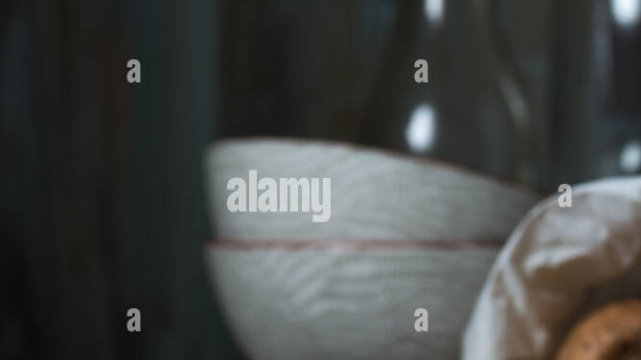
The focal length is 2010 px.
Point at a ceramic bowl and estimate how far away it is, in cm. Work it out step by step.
Position in the image: (353, 193)
Endpoints: (205, 181), (537, 201)
Span in the image = √((537 − 205)² + (201 − 181)²) = 333 px
Real span ≈ 12.3 cm
Depth = focal length × real span ÷ span in the image = 2010 × 12.3 ÷ 333 = 74.2 cm
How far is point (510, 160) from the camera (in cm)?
83.8
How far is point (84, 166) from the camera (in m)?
0.904
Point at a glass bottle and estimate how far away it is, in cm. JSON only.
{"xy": [445, 1], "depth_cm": 84.1}
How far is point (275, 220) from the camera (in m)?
0.760
